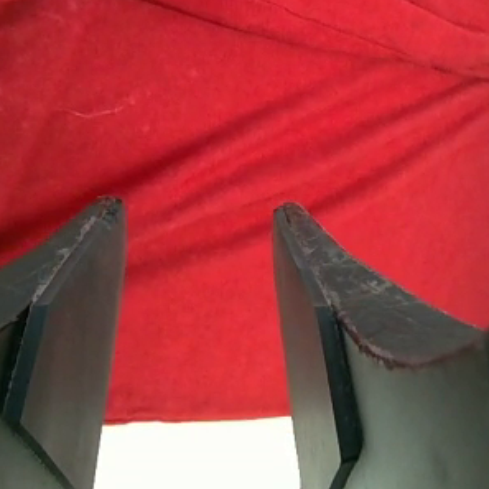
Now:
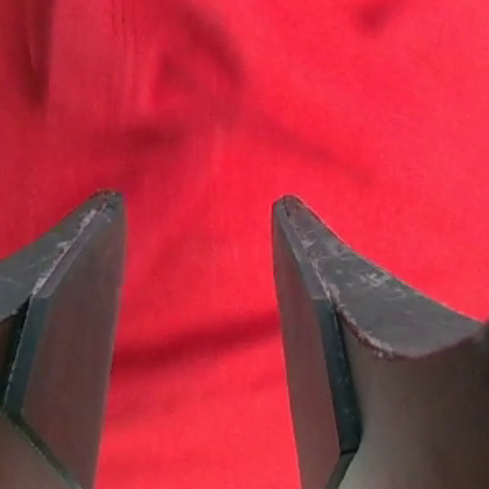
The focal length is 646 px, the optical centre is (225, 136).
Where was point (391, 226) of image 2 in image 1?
[245, 68]
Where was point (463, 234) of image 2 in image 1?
[309, 65]
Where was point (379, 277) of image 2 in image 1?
on the gripper
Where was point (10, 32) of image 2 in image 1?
out of view
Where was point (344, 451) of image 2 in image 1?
on the gripper
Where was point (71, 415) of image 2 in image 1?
on the gripper
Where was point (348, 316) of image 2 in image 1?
on the gripper
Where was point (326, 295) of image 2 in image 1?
on the gripper
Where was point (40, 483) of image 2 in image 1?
on the gripper
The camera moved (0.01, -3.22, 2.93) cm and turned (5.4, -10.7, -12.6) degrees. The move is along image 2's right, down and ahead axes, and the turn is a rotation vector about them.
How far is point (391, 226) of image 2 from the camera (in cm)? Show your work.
Same point in image 1: (245, 68)
Lens distortion: small
With the camera's turn undone = (245, 68) rotated by (-5.4, 10.7, 12.6) degrees = (375, 147)
Disparity in y = 147 - 226 = -79 px
Pixels from centre = 147 - 136 = 11 px
Depth = (focal length * move down - pixels from centre * move ahead) / disparity = (646 * (-3.22) - 11 * 2.93) / (-79) = (-2080.12 - 32.23) / (-79) = -2112.35 / (-79) = 26.7 cm
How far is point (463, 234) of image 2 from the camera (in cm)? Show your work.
Same point in image 1: (309, 65)
Lens distortion: small
With the camera's turn undone = (309, 65) rotated by (-5.4, 10.7, 12.6) degrees = (442, 158)
Disparity in y = 158 - 234 = -76 px
Pixels from centre = 158 - 136 = 22 px
Depth = (focal length * move down - pixels from centre * move ahead) / disparity = (646 * (-3.22) - 22 * 2.93) / (-76) = (-2080.12 - 64.46) / (-76) = -2144.58 / (-76) = 28.2 cm
